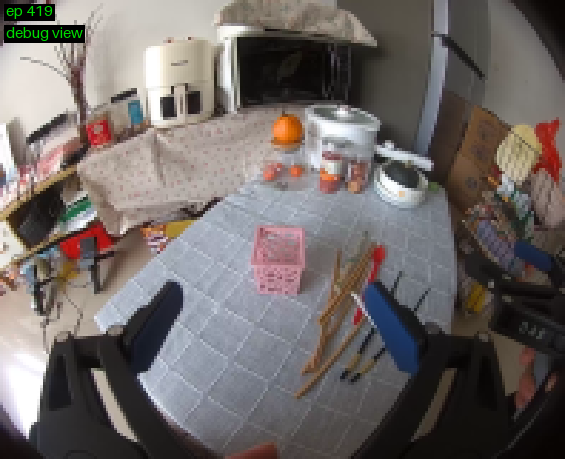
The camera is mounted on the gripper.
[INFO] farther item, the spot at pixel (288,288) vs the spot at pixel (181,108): spot at pixel (181,108)
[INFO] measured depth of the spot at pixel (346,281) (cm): 36.2
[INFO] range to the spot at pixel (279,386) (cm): 25.1
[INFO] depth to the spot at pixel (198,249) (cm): 44.1
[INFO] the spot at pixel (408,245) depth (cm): 43.7
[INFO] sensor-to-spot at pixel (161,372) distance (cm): 25.0
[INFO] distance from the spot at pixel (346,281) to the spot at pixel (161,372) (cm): 35.4
